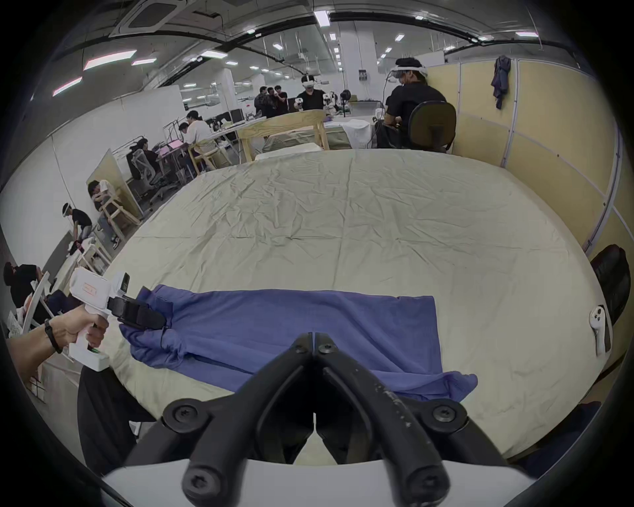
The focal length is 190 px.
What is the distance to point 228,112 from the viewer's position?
180.15 inches

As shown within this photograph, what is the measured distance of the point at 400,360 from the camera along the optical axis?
20.0 cm

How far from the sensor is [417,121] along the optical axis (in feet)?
3.154

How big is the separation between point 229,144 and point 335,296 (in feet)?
21.682

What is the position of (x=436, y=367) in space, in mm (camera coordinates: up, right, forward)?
(-150, 156, 185)

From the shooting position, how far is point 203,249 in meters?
0.439

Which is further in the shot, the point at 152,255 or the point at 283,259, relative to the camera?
the point at 152,255

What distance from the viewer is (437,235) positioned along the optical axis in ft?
1.150

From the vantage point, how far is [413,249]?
0.335 m

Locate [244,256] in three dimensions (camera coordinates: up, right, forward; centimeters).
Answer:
(-0.5, -16.0, 39.2)

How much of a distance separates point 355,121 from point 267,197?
1.742m

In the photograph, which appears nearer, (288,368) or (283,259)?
(288,368)

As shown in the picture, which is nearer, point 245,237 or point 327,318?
point 327,318

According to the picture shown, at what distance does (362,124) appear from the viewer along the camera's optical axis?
1562 millimetres

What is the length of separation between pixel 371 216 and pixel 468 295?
0.887ft

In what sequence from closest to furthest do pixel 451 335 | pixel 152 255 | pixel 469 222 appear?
pixel 451 335 → pixel 469 222 → pixel 152 255

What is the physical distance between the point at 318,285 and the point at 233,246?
0.244m

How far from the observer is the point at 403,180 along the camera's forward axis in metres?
0.551

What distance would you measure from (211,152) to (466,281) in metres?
3.606

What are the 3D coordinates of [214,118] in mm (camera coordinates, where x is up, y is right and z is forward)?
(4409, -3345, 4460)

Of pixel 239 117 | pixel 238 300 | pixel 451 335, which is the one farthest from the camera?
pixel 239 117

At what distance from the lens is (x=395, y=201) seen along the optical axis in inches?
18.10

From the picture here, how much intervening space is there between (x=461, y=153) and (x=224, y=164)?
3834 millimetres
